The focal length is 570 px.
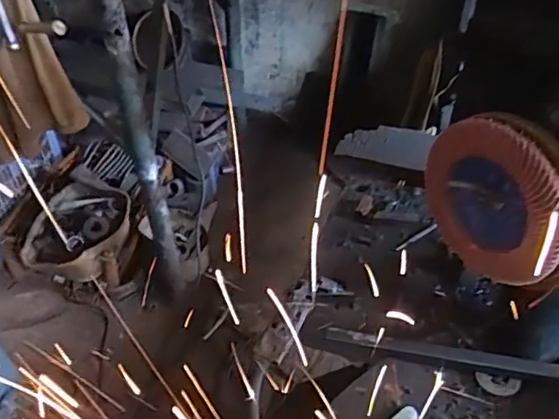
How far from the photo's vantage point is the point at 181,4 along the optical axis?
185.9cm

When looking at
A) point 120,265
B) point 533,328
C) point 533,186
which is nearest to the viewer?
point 533,186

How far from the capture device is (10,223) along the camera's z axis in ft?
4.615

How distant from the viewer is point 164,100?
64.22 inches

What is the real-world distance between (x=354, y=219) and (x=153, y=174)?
0.746 meters

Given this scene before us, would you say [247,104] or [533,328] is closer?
[533,328]

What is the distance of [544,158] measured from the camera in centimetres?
28.3

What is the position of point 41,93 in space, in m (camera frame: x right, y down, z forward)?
(-0.433, -0.212, 1.026)

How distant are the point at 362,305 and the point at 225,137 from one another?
1.334 m

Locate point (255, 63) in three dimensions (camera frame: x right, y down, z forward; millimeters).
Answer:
(-87, -533, 2072)

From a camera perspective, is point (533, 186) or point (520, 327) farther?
point (520, 327)

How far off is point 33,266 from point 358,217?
115.9cm

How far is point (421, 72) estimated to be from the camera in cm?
169.8

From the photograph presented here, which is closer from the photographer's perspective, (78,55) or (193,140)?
(193,140)

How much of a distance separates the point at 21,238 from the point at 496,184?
1.336 metres

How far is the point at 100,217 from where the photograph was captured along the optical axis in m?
1.424

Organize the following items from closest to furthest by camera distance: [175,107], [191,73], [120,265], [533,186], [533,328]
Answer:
[533,186] < [533,328] < [120,265] < [175,107] < [191,73]

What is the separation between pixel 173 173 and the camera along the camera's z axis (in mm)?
1705

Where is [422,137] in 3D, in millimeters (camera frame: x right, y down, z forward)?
(103, -52, 412)

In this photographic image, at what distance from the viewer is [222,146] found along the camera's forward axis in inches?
68.09

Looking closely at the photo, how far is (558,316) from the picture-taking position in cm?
34.0

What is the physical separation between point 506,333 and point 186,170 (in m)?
1.432

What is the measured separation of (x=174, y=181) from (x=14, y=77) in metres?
0.714
